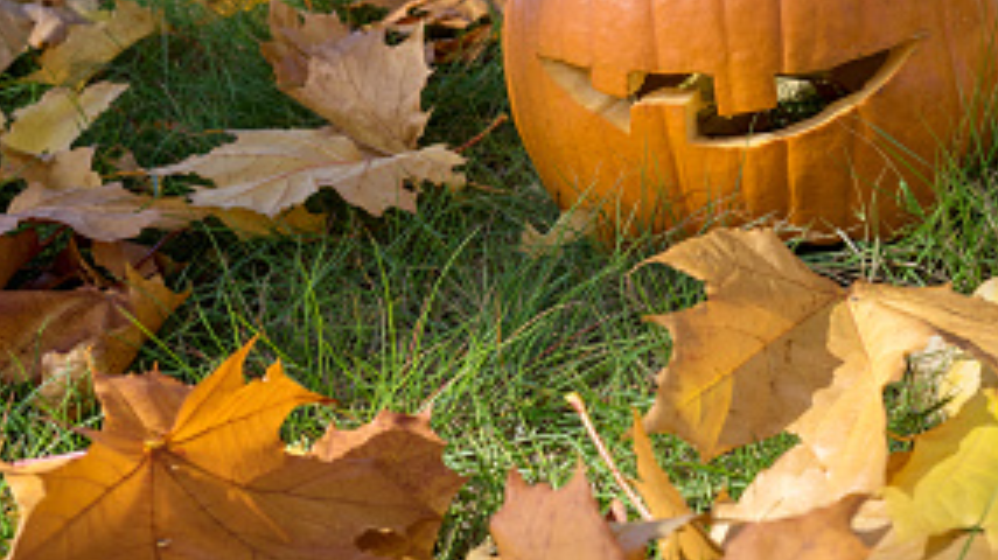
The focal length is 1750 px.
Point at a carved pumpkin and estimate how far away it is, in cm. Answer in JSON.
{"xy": [758, 22], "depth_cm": 77.9}
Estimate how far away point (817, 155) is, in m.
0.793
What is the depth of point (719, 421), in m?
0.596
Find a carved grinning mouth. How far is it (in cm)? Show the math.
Position in the image: (754, 124)
Opposite edges: (562, 89), (884, 85)
Size in pixels = sqrt((884 - 562)^2 + (89 - 85)^2) = 322 px
Physical size: about 15.3 cm
Depth = focal length * physical size / size in pixels = 1750 * 15.3 / 322 = 83.2 cm
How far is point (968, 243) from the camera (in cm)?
75.9
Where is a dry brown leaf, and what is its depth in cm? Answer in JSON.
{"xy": [814, 365], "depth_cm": 61.8}
